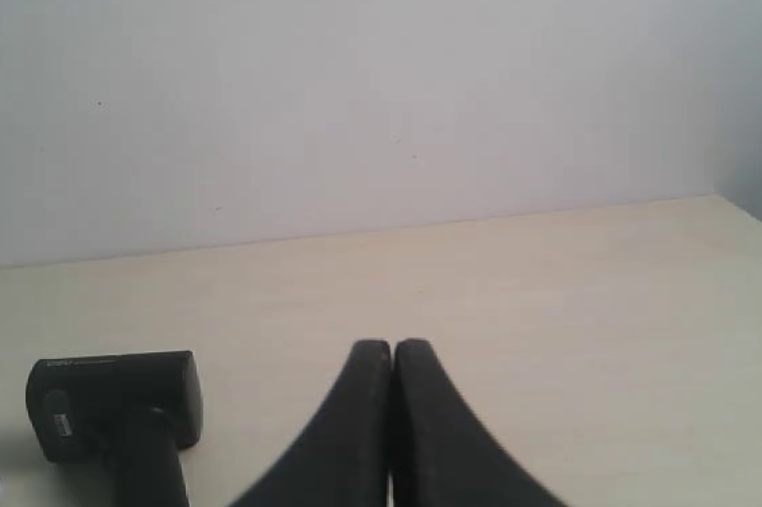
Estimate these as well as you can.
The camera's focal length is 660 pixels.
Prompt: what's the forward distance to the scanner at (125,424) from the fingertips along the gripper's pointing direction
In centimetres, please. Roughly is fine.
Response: 19 centimetres.

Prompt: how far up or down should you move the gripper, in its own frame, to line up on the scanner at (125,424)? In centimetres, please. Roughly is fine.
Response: 16 centimetres down.

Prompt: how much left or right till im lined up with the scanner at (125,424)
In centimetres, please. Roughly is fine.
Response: 14 centimetres left.

